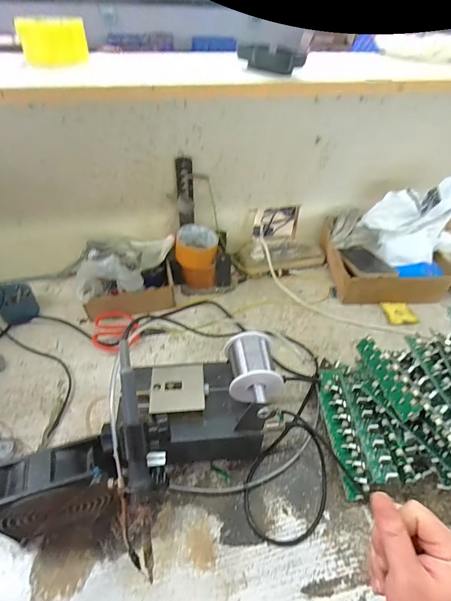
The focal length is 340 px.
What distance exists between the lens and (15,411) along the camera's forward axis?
1.617 feet

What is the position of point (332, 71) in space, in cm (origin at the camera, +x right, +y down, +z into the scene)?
(19.0, -40.8, 60.1)

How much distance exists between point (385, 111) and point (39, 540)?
2.727 feet

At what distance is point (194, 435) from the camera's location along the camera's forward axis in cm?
40.6

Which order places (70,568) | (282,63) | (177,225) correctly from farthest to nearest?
(177,225) > (282,63) > (70,568)

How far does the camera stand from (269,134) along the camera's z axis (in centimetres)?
61.0

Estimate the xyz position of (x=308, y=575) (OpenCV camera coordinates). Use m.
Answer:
(0.090, 0.296, 0.363)

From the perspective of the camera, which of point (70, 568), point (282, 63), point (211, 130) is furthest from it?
point (211, 130)

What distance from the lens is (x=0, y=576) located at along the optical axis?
359 mm

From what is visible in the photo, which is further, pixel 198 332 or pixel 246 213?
pixel 246 213

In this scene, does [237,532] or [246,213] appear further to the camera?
[246,213]

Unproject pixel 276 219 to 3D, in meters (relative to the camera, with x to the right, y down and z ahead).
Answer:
(0.131, -0.210, 0.873)

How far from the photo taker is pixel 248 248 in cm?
75.3

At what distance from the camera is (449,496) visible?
1.376ft

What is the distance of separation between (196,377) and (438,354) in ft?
1.056

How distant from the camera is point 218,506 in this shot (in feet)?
1.346

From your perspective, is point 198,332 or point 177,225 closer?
point 198,332

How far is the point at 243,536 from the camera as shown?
0.388m

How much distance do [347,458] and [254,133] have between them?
53.7 cm

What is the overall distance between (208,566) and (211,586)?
17 millimetres

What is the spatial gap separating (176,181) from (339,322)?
400 millimetres

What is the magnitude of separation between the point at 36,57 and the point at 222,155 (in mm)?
303

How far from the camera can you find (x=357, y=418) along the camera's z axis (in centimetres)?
45.4
